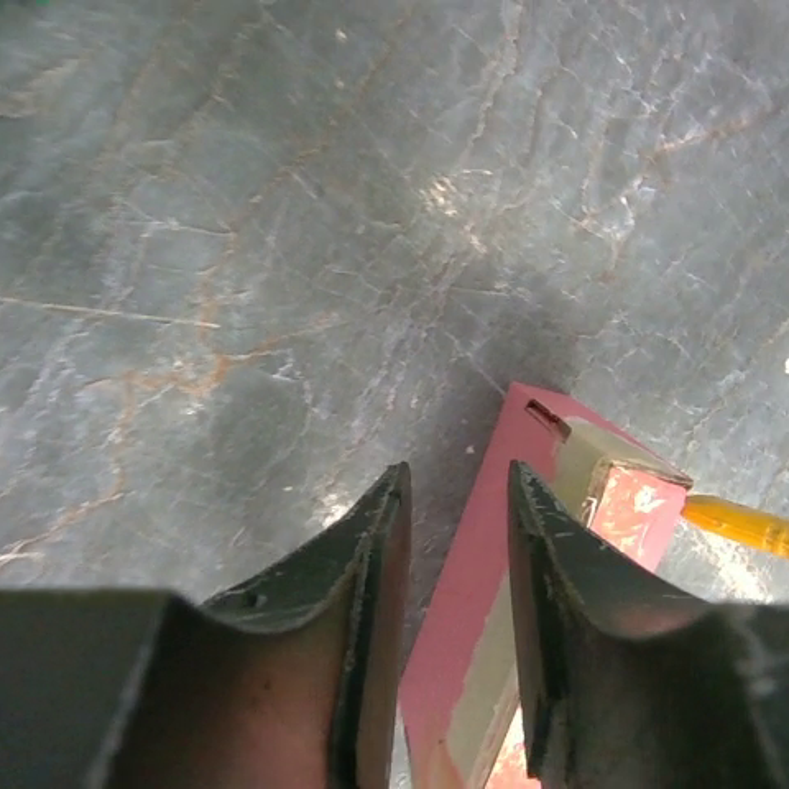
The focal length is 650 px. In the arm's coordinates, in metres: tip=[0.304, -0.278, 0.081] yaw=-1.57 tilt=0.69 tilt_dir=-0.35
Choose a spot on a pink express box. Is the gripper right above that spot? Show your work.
Pink express box: pixel (459, 697)
Where the gripper would land: (401, 407)
Error right in the picture: about 0.006 m
Error up in the picture: about -0.077 m
Picture right, in the arm's axes = (cos(yaw), sin(yaw)) = (cos(-1.57), sin(-1.57)) = (0.001, -1.000)
Picture up, in the arm's axes = (-sin(yaw), cos(yaw)) = (1.000, 0.001)
Move = error right * picture right + error up * picture up = 0.006 * (0.001, -1.000) + (-0.077) * (1.000, 0.001) = (-0.077, -0.006) m
New position = tip + move = (0.304, -0.278) + (-0.077, -0.006) = (0.227, -0.284) m
Distance to move = sqrt((-0.077)^2 + (-0.006)^2) = 0.077 m
Lined up (within 0.02 m)? 0.077 >= 0.02, so no
